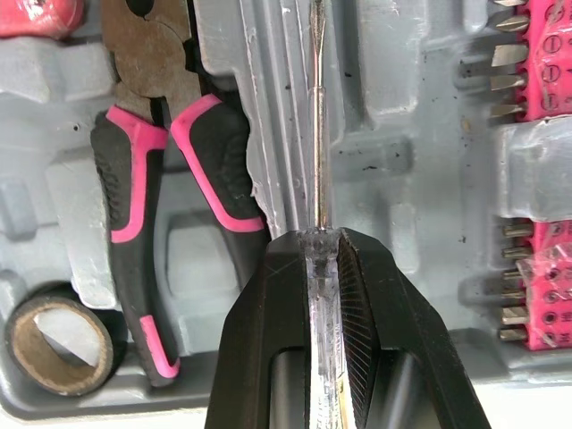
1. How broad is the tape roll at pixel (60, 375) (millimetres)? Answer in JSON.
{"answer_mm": 44}
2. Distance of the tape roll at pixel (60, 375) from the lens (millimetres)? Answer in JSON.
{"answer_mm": 136}
